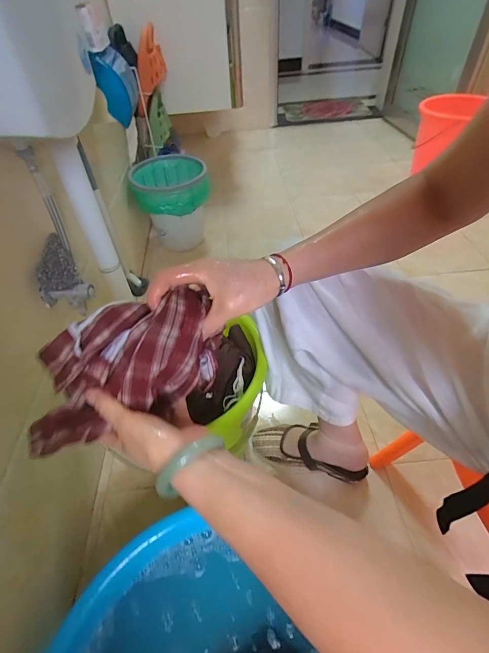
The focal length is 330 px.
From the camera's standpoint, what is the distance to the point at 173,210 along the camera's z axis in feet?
3.593

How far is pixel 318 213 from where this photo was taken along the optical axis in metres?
1.459

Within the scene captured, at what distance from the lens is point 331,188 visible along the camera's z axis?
60.13 inches

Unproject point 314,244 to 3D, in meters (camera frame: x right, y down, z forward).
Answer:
(0.074, -0.087, 0.351)

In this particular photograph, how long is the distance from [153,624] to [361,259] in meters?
0.555

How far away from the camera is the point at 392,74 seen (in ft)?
6.630

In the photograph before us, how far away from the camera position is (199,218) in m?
1.299

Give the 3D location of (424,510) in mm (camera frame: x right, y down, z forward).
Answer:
(362, 369, 664)

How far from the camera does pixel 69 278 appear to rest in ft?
1.878

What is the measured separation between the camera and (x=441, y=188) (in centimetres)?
33.4

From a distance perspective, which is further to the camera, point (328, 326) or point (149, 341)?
point (328, 326)

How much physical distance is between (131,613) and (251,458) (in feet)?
1.120

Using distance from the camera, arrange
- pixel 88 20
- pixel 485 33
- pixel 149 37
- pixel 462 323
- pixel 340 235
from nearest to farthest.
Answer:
pixel 340 235 < pixel 462 323 < pixel 88 20 < pixel 149 37 < pixel 485 33

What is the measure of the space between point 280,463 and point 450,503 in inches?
13.57

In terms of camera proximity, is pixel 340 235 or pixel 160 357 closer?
pixel 160 357

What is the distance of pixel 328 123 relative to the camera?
2.021m

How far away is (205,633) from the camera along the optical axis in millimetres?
447

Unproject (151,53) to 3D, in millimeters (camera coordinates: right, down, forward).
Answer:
(-298, -874, 1056)

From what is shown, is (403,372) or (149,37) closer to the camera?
(403,372)

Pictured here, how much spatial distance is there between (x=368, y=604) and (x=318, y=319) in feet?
1.052

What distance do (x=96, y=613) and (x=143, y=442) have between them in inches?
14.41

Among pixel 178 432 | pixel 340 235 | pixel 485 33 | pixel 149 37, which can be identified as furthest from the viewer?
pixel 485 33

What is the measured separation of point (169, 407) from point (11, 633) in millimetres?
414
